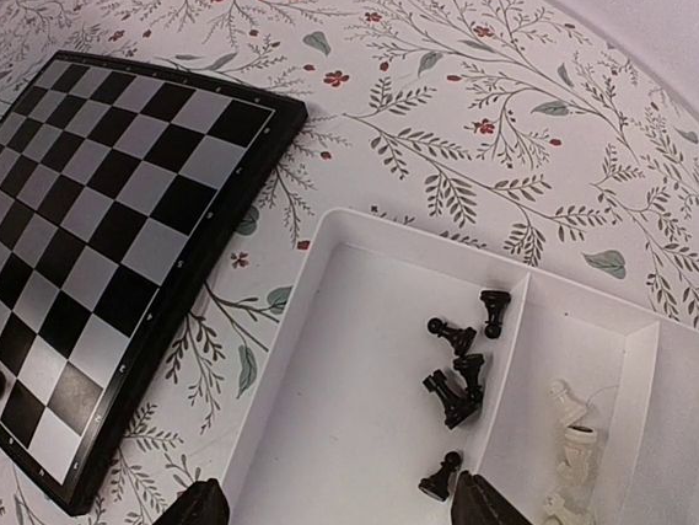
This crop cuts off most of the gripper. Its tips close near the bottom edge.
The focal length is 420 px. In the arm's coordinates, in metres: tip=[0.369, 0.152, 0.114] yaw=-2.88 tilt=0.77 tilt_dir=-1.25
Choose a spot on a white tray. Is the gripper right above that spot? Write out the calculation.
White tray: pixel (342, 437)
Spot straight below the gripper: (349, 462)
Gap right in the image ~ -0.003 m
Gap up in the image ~ 0.012 m
Image right, in the arm's axes = (cos(yaw), sin(yaw)) = (cos(-2.88), sin(-2.88)) = (-0.966, -0.259)
Image up, in the arm's axes = (-sin(yaw), cos(yaw)) = (0.259, -0.966)
Move = gap right * image right + gap up * image up = -0.003 * (-0.966, -0.259) + 0.012 * (0.259, -0.966) = (0.006, -0.011) m
Target = tip + move = (0.369, 0.152) + (0.006, -0.011) = (0.375, 0.141) m
Distance to move = sqrt(0.006**2 + (-0.011)**2) = 0.013 m
Lined up (within 0.02 m)? 0.013 < 0.02, so yes
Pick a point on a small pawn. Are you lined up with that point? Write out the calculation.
Small pawn: pixel (434, 486)
Spot straight below the gripper: (349, 462)
Gap right in the image ~ 0.040 m
Gap up in the image ~ -0.013 m
Image right, in the arm's axes = (cos(yaw), sin(yaw)) = (cos(-2.88), sin(-2.88)) = (-0.966, -0.259)
Image up, in the arm's axes = (-sin(yaw), cos(yaw)) = (0.259, -0.966)
Move = gap right * image right + gap up * image up = 0.040 * (-0.966, -0.259) + (-0.013) * (0.259, -0.966) = (-0.042, 0.002) m
Target = tip + move = (0.369, 0.152) + (-0.042, 0.002) = (0.327, 0.154) m
Distance to move = sqrt((-0.042)**2 + 0.002**2) = 0.042 m
Lined up (within 0.02 m)? 0.042 >= 0.02, so no
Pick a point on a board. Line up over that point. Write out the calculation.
Board: pixel (85, 226)
Spot straight below the gripper: (349, 462)
Gap right in the image ~ -0.158 m
Gap up in the image ~ 0.131 m
Image right, in the arm's axes = (cos(yaw), sin(yaw)) = (cos(-2.88), sin(-2.88)) = (-0.966, -0.259)
Image up, in the arm's axes = (-sin(yaw), cos(yaw)) = (0.259, -0.966)
Move = gap right * image right + gap up * image up = -0.158 * (-0.966, -0.259) + 0.131 * (0.259, -0.966) = (0.187, -0.086) m
Target = tip + move = (0.369, 0.152) + (0.187, -0.086) = (0.556, 0.066) m
Distance to move = sqrt(0.187**2 + (-0.086)**2) = 0.206 m
Lined up before moving (within 0.02 m)? 0.206 >= 0.02, so no
